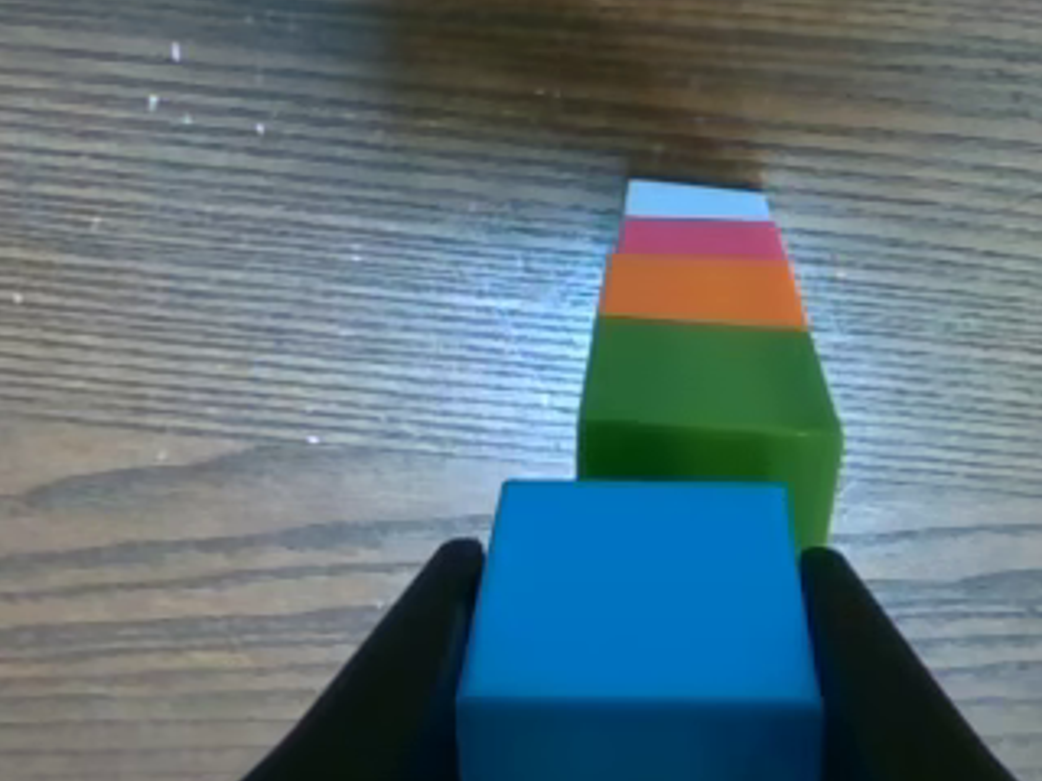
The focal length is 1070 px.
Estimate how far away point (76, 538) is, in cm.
22.9
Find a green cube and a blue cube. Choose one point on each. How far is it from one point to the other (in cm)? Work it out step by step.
Green cube: at (708, 408), depth ≈ 11.1 cm
Blue cube: at (643, 685), depth ≈ 7.5 cm
Gap in the image plane ≈ 1.7 cm
Depth gap = 11.1 − 7.5 = 3.6 cm
Distance = √(gap in the image plane² + depth gap²) = √(1.7² + 3.6²) = 4.0 cm
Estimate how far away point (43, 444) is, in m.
0.222
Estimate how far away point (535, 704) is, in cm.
7.4
